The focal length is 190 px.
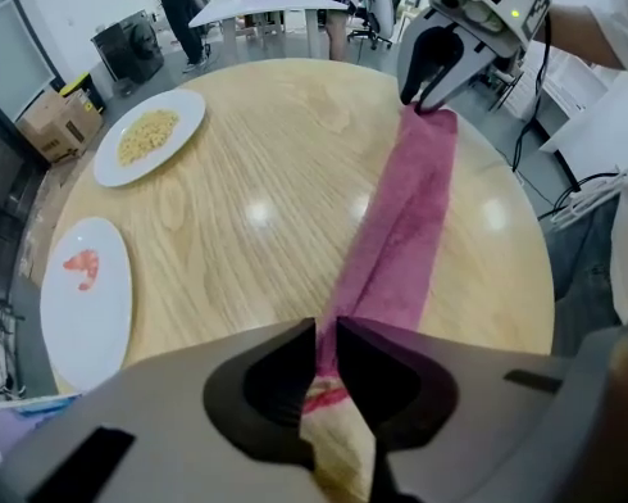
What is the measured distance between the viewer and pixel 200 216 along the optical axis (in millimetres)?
140

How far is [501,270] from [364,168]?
166 millimetres

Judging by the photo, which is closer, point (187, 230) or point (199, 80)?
point (187, 230)

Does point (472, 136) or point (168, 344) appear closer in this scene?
point (168, 344)

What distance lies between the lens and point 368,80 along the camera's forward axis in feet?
0.668

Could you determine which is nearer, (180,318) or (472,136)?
(180,318)

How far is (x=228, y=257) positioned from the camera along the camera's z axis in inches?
5.25

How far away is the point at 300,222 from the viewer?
142mm

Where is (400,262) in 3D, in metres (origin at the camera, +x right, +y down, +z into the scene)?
(0.065, 0.009, 0.137)

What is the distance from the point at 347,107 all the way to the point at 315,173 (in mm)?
109

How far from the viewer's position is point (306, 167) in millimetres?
156

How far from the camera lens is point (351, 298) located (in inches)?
5.34

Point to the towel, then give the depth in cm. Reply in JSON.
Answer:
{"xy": [404, 218], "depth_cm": 14.5}

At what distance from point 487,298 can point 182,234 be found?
26.0cm

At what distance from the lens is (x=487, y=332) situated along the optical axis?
0.125 m

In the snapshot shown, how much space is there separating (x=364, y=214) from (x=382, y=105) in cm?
16.1

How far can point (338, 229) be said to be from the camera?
0.142m

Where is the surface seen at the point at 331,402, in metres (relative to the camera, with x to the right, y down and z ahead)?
(0.012, 0.114, 0.128)
